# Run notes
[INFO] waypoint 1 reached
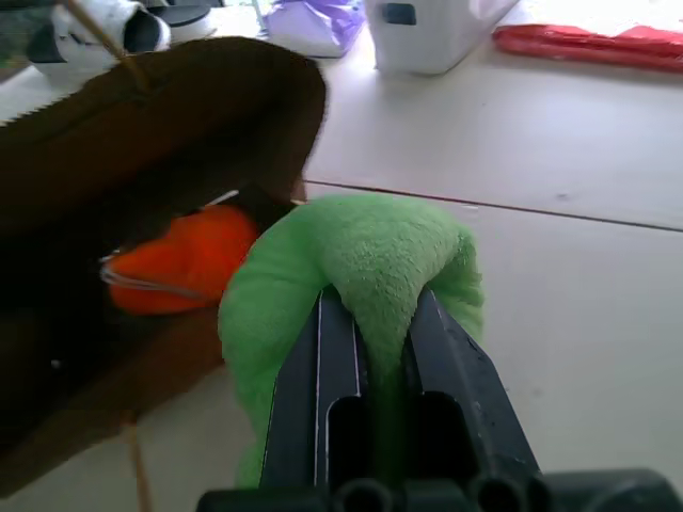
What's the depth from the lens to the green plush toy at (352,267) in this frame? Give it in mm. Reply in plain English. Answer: The camera sees the green plush toy at (352,267) at a depth of 78 mm.
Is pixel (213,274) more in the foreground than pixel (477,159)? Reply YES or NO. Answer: YES
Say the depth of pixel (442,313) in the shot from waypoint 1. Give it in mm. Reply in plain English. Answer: The scene depth at pixel (442,313) in the shot from waypoint 1 is 75 mm.
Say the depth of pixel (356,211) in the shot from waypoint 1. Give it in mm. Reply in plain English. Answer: The picture puts pixel (356,211) in the shot from waypoint 1 at a depth of 97 mm.
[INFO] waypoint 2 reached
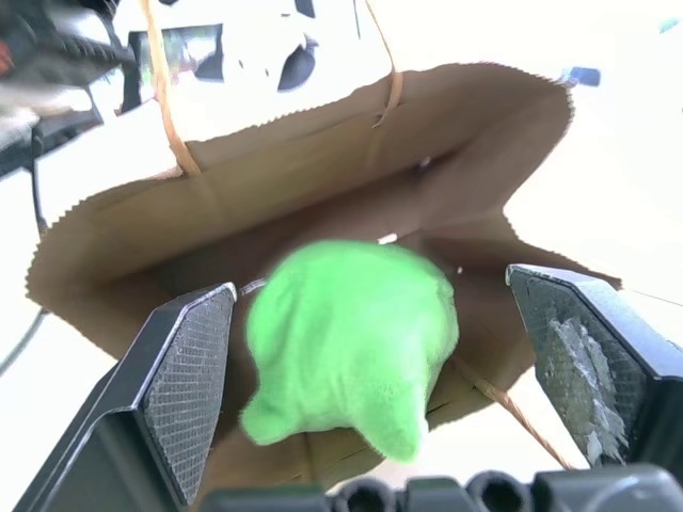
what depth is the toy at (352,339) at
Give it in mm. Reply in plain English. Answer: Seen from the camera, the toy at (352,339) lies at a depth of 150 mm.
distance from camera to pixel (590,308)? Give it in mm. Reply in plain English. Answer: The camera is separated from pixel (590,308) by 71 mm.
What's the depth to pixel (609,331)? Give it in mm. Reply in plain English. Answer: The depth of pixel (609,331) is 66 mm.
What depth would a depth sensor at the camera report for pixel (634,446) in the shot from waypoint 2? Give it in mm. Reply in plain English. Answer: In camera coordinates, pixel (634,446) in the shot from waypoint 2 has a depth of 62 mm.
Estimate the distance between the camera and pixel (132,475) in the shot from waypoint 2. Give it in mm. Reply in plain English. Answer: The picture puts pixel (132,475) in the shot from waypoint 2 at a depth of 60 mm.
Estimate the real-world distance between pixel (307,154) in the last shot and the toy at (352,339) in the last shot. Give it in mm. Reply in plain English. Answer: As the crow flies, pixel (307,154) in the last shot to the toy at (352,339) in the last shot is 73 mm.
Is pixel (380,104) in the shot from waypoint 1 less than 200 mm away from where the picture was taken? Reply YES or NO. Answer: NO
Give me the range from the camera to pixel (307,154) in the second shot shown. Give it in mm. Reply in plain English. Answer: The distance between the camera and pixel (307,154) in the second shot shown comes out to 165 mm.
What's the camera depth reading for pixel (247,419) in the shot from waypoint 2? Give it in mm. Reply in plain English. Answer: The camera sees pixel (247,419) in the shot from waypoint 2 at a depth of 155 mm.
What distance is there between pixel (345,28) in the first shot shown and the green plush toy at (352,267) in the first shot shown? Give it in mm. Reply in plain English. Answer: Straight-line distance, pixel (345,28) in the first shot shown to the green plush toy at (352,267) in the first shot shown: 464 mm.
